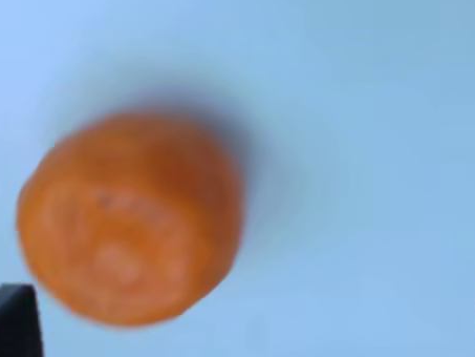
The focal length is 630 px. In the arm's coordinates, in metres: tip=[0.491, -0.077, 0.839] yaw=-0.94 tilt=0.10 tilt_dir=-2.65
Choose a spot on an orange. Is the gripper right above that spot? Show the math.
Orange: at (129, 216)
Where the gripper would land: (252, 81)
Offset right in the image: about -0.036 m
Offset up in the image: about -0.019 m
Image right, in the arm's axes = (cos(yaw), sin(yaw)) = (cos(-0.94), sin(-0.94)) = (0.590, -0.808)
Image up, in the arm's axes = (-sin(yaw), cos(yaw)) = (0.808, 0.590)
Move = offset right * image right + offset up * image up = -0.036 * (0.590, -0.808) + (-0.019) * (0.808, 0.590) = (-0.037, 0.018) m
Goal = tip + move = (0.491, -0.077) + (-0.037, 0.018) = (0.454, -0.059) m
Distance to move = sqrt((-0.037)^2 + 0.018^2) = 0.041 m
Lined up (within 0.02 m)? 0.041 >= 0.02, so no
